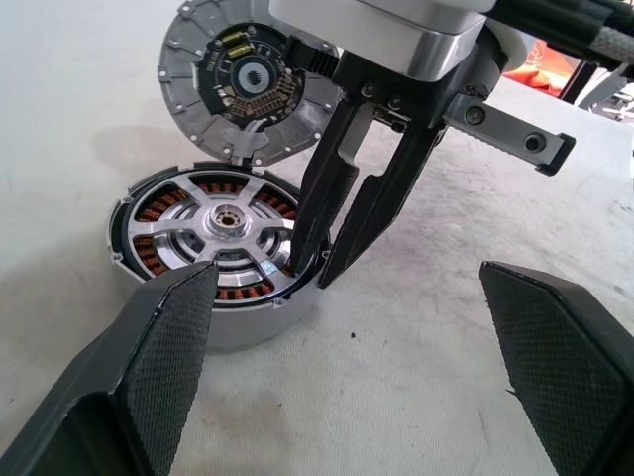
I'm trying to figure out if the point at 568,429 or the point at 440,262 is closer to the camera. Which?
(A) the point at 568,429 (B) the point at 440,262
A

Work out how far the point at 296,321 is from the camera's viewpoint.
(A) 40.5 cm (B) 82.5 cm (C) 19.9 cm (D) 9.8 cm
C

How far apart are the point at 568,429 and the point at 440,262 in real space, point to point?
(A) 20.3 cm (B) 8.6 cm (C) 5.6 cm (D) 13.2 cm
A

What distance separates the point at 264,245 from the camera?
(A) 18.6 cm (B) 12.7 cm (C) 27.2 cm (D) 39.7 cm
A

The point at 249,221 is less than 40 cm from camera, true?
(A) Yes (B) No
A

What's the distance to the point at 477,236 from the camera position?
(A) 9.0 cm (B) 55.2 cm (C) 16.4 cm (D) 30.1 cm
D

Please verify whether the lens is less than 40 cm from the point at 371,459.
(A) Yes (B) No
A

